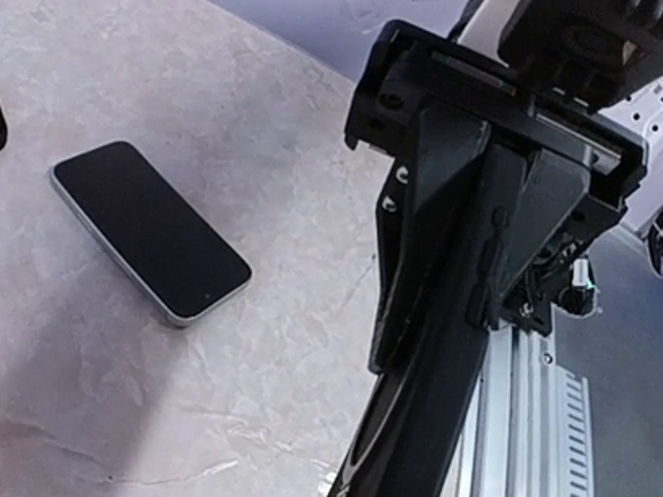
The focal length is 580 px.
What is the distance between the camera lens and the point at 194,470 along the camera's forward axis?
284 mm

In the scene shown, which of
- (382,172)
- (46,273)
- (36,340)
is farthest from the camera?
(382,172)

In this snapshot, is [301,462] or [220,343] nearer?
[301,462]

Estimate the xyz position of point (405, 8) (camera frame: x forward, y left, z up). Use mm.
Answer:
(636, -82, 284)

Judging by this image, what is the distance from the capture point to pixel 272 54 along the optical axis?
1.908 ft

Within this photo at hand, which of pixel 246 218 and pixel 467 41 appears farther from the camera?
pixel 246 218

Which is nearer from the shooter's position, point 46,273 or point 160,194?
point 46,273

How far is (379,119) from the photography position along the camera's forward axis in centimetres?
19.6

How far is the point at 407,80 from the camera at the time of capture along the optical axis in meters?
0.166

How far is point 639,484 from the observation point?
417 mm

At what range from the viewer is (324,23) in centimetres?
66.7

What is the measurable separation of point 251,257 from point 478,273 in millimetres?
280

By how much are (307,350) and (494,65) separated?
241mm

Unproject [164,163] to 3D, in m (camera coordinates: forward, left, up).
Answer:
(0.414, 0.125, 0.063)

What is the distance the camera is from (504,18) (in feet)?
0.510

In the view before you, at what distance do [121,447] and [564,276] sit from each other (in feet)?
1.476

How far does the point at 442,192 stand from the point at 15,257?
0.269m

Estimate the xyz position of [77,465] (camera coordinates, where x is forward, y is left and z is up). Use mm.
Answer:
(256, 130, -106)

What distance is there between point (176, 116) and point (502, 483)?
0.377 meters

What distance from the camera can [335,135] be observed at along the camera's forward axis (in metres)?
0.537

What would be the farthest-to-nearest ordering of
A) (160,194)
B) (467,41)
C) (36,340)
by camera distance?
(160,194), (36,340), (467,41)

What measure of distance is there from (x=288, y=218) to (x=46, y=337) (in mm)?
207

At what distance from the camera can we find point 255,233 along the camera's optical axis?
1.356 feet
